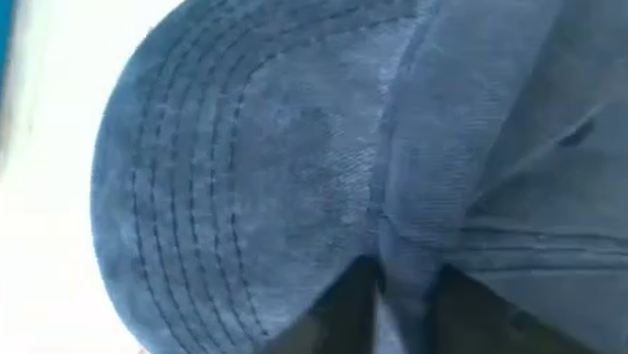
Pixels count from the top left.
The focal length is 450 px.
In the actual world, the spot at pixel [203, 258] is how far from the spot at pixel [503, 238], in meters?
roughly 0.081 meters
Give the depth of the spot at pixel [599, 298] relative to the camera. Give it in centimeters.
roughly 11.8 centimeters
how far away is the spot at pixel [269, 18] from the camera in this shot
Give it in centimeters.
roughly 11.8 centimeters
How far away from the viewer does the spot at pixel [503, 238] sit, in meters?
roughly 0.113 meters
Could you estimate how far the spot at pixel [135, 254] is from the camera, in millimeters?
roughly 126 millimeters
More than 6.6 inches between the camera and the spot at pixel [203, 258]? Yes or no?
no
